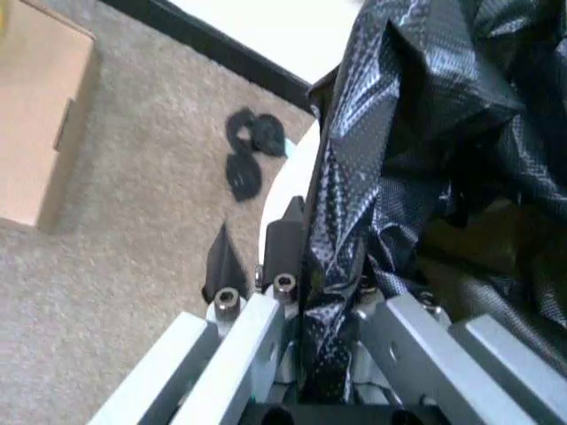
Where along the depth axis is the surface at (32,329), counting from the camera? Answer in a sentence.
Seen from the camera, the surface at (32,329) lies at a depth of 31.9cm.
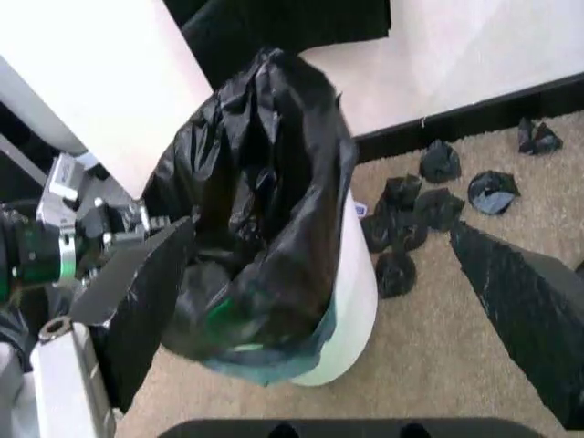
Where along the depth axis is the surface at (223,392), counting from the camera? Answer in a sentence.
Seen from the camera, the surface at (223,392) lies at a depth of 51.5cm.
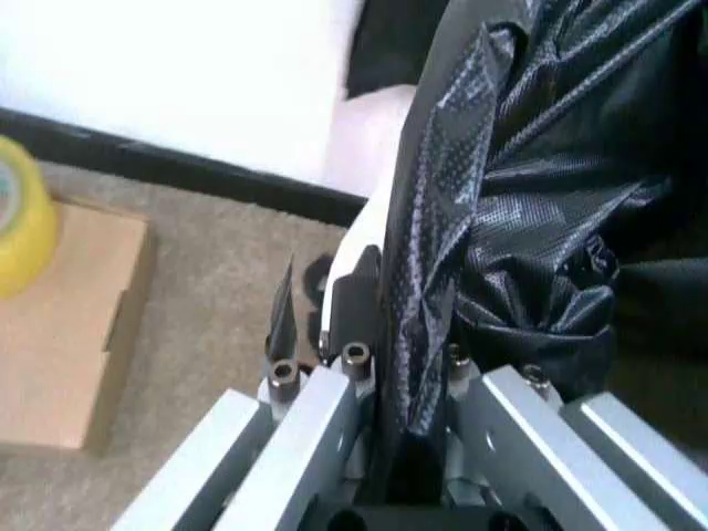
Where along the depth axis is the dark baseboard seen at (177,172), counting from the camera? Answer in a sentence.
Seen from the camera, the dark baseboard seen at (177,172) lies at a depth of 47.0cm.
